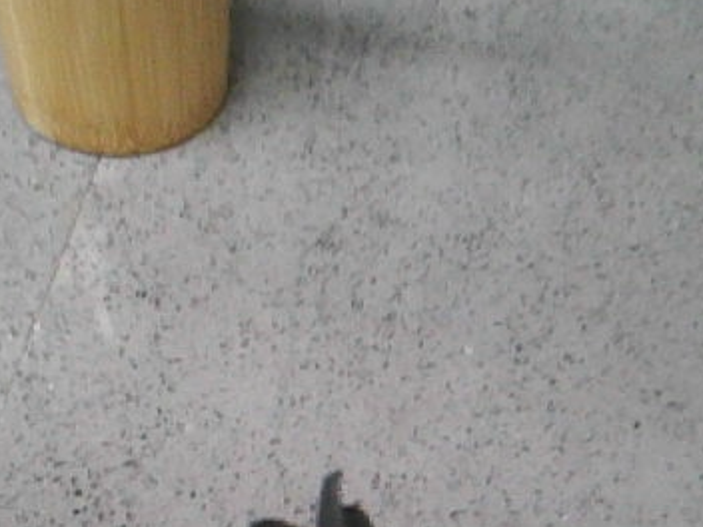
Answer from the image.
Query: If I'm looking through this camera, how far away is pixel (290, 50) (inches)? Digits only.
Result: 15.2
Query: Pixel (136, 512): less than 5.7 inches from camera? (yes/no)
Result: no
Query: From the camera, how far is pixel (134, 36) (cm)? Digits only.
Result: 30.5
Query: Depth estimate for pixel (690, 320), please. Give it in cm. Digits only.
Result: 32.4
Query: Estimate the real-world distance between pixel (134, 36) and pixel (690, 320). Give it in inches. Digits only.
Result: 7.8
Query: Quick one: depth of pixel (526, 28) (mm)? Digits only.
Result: 405
